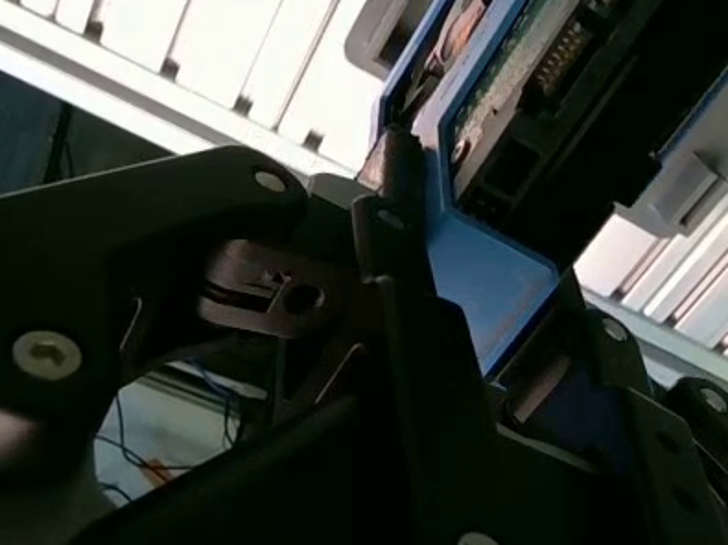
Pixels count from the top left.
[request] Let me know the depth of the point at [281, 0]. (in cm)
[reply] 34.8 cm.
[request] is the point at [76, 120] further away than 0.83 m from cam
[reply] Yep.
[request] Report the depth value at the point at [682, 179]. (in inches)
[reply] 14.3 in.
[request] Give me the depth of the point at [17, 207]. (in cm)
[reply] 8.5 cm.
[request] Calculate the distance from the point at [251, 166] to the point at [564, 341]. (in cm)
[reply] 6.0 cm.
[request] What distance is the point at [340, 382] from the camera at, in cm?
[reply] 9.6 cm.
